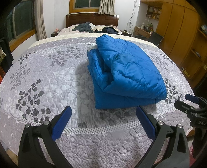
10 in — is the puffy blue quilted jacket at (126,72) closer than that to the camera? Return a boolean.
true
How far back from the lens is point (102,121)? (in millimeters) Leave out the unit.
195
